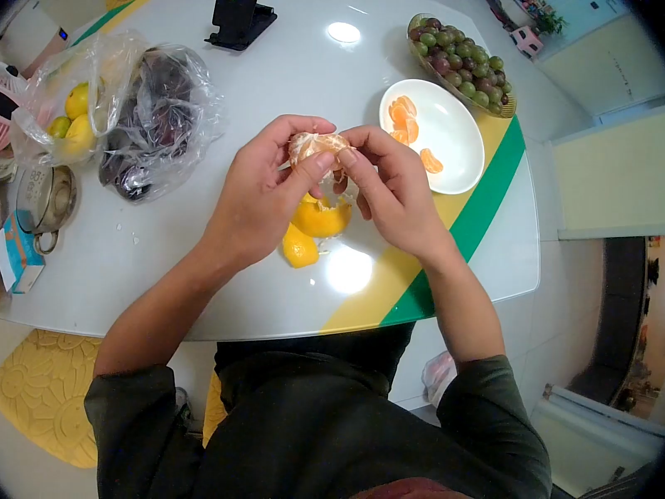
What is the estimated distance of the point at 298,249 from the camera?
27.7 cm

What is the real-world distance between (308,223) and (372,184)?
8.8 cm

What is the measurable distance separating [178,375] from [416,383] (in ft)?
3.717

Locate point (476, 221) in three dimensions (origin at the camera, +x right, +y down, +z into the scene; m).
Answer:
(0.225, -0.045, 0.357)

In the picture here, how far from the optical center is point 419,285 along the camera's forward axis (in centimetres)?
33.2

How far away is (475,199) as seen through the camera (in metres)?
0.357

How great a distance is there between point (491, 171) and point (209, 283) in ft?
1.449

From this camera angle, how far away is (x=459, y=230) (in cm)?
35.1

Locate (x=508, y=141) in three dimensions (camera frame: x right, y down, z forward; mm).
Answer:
(345, -210, 382)

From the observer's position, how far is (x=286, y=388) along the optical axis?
1.125 ft

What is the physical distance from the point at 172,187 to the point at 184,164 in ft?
0.129

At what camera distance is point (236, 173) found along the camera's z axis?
174 millimetres

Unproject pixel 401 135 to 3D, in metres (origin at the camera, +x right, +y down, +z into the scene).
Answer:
(0.088, -0.143, 0.293)

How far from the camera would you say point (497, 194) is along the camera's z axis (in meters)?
0.368

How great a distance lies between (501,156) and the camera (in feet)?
1.227

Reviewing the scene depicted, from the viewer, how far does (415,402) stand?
1136mm
